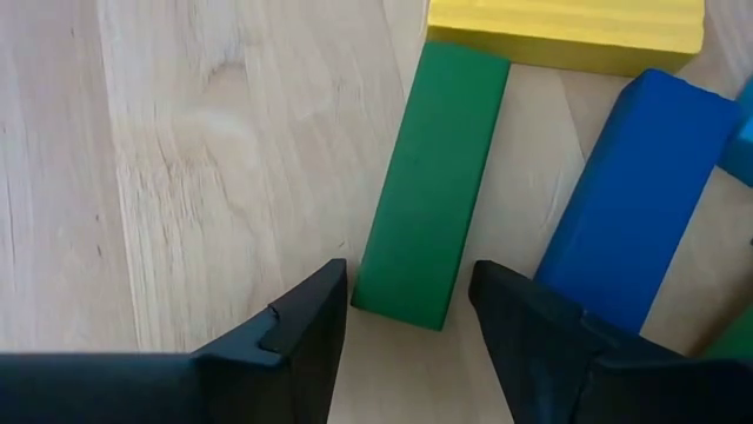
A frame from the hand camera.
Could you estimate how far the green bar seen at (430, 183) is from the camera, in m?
0.099 m from the camera.
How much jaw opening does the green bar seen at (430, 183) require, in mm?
The green bar seen at (430, 183): about 24 mm.
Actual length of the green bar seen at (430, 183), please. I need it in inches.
Best guess, 2.9 in.
